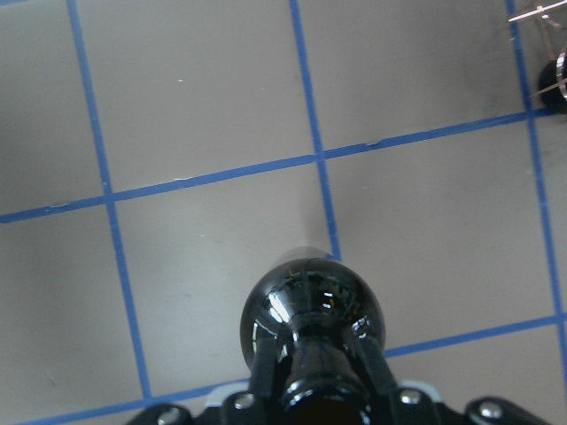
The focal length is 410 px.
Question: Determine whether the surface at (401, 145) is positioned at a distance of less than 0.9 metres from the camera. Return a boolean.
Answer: true

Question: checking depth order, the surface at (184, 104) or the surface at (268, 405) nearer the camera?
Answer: The surface at (268, 405), by the look of it.

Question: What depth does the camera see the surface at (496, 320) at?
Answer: Maybe 0.478 metres.

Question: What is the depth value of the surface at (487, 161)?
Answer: I'd say 0.471 metres.

